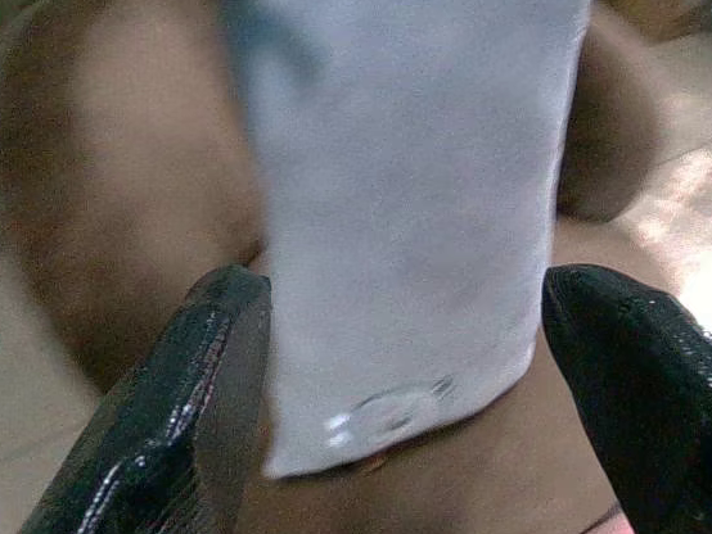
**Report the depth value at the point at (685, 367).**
about 0.063 meters

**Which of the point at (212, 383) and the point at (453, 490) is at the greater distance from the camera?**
the point at (453, 490)

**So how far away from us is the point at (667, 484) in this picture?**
about 0.069 meters

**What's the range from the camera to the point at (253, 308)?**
about 0.083 meters

